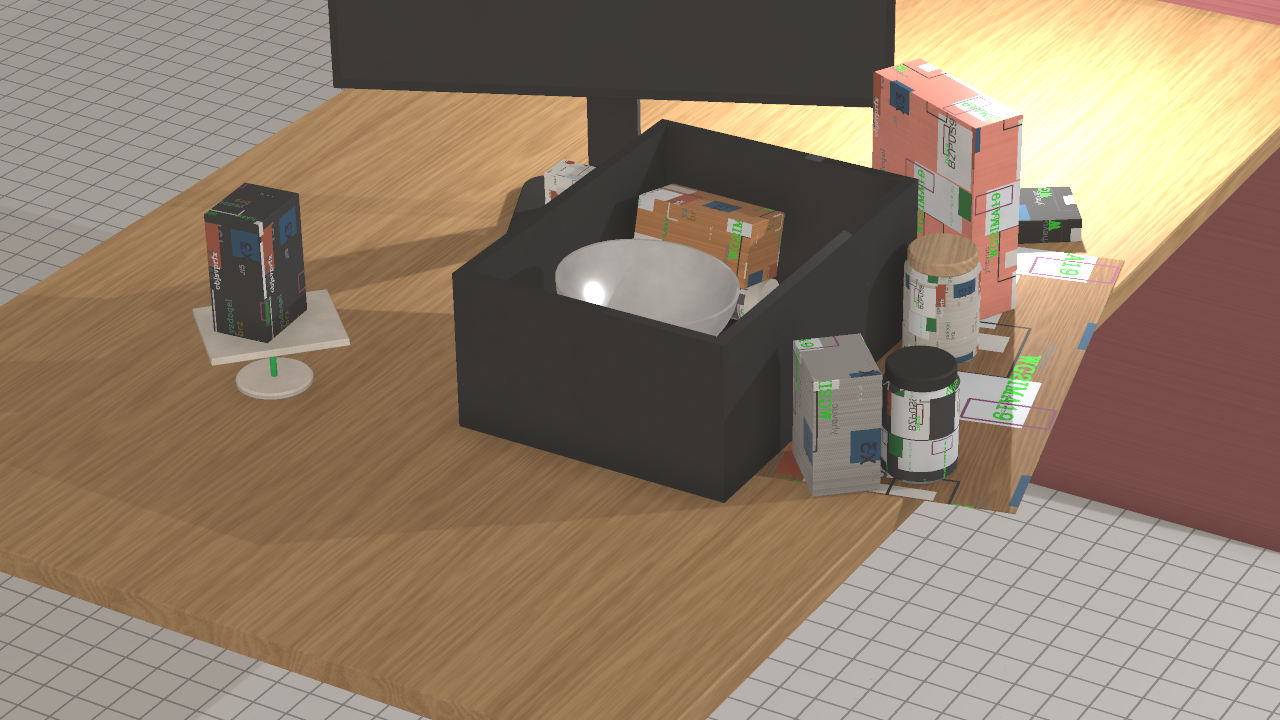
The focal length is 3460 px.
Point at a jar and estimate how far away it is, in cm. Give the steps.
Position in the image: (942, 295)
Opposite edges: (903, 297), (979, 299)
Size in pixels = sqrt((979 - 903)**2 + (299 - 297)**2) = 76 px
Real size ~ 7.6 cm
Depth = focal length * real size / size in pixels = 3460 * 7.6 / 76 = 346.0 cm
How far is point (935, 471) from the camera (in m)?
3.292
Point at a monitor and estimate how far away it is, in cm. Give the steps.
Position in the image: (616, 55)
Opposite edges: (333, 83), (872, 83)
Size in pixels = 872 - 333 = 539 px
Real size ~ 58.5 cm
Depth = focal length * real size / size in pixels = 3460 * 58.5 / 539 = 375.5 cm
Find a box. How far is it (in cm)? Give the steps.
Position in the image: (714, 229)
Opposite edges: (637, 217), (778, 255)
Size in pixels = sqrt((778 - 637)**2 + (255 - 217)**2) = 146 px
Real size ~ 15.0 cm
Depth = focal length * real size / size in pixels = 3460 * 15.0 / 146 = 355.5 cm
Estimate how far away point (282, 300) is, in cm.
344.0
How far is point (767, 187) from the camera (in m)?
3.582
